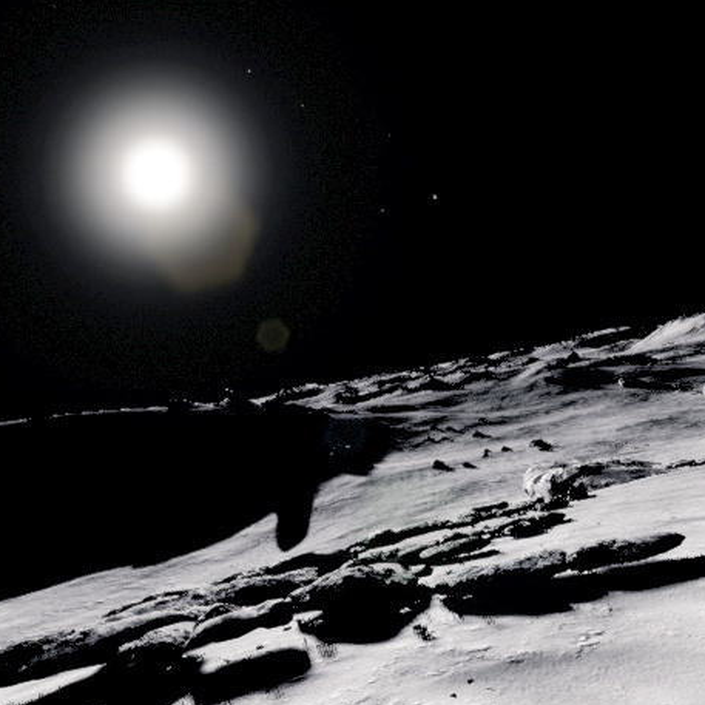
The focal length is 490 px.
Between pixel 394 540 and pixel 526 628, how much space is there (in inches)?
565

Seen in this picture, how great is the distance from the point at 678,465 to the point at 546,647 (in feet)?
95.3

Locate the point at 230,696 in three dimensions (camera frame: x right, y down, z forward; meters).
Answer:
(-0.83, 2.33, 3.11)

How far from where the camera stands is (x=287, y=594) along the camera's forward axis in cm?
679

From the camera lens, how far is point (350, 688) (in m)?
2.77

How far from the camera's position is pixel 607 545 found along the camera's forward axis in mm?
4529

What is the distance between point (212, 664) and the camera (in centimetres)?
415

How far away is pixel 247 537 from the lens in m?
53.3

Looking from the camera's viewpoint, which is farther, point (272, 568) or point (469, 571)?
point (272, 568)

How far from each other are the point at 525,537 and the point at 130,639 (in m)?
6.57

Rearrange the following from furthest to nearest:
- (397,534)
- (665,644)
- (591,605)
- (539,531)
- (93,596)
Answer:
(93,596)
(397,534)
(539,531)
(591,605)
(665,644)

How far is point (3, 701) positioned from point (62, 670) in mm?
1300

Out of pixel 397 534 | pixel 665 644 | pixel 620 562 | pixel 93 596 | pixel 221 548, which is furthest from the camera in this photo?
pixel 221 548

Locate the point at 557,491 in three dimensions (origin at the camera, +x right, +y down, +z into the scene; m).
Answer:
(10.05, 7.19, 25.45)

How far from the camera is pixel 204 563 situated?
4569cm

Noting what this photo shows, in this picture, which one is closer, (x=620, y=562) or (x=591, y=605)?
(x=591, y=605)

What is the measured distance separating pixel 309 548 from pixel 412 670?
42.3 meters

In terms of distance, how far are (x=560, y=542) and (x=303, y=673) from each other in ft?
15.8

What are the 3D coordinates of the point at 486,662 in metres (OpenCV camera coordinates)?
(0.77, 1.85, 2.88)

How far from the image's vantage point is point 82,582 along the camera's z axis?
4564 cm

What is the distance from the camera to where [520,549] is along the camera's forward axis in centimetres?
695

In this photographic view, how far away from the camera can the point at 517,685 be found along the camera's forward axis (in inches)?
99.3

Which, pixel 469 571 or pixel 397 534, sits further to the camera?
pixel 397 534
